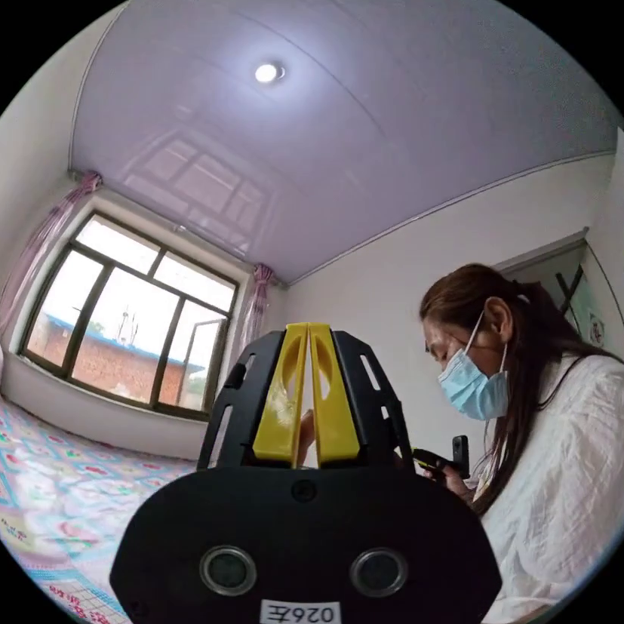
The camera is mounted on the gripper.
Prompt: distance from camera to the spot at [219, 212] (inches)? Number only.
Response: 84.7

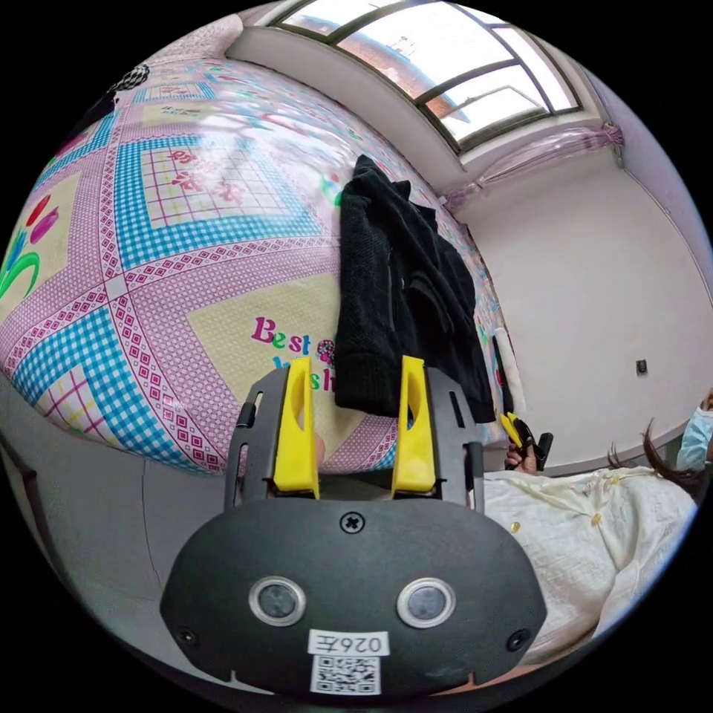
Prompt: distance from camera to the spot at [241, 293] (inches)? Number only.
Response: 7.1

